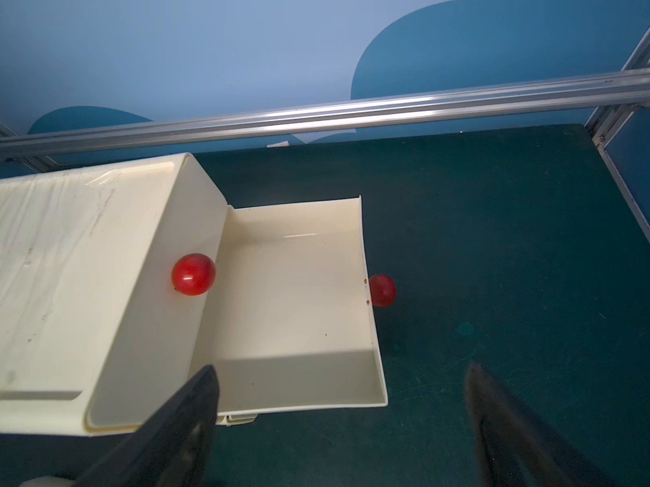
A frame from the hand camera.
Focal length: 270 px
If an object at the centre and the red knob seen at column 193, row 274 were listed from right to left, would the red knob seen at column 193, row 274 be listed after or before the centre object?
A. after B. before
A
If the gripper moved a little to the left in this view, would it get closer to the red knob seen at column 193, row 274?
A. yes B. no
A
